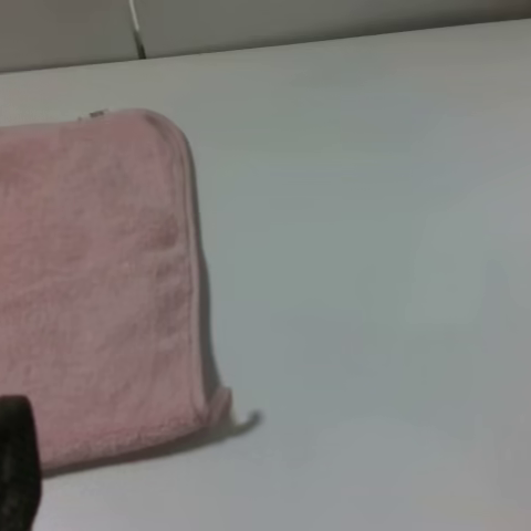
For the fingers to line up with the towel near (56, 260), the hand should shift 15 centimeters left.
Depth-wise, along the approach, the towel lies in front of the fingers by 34 centimeters.
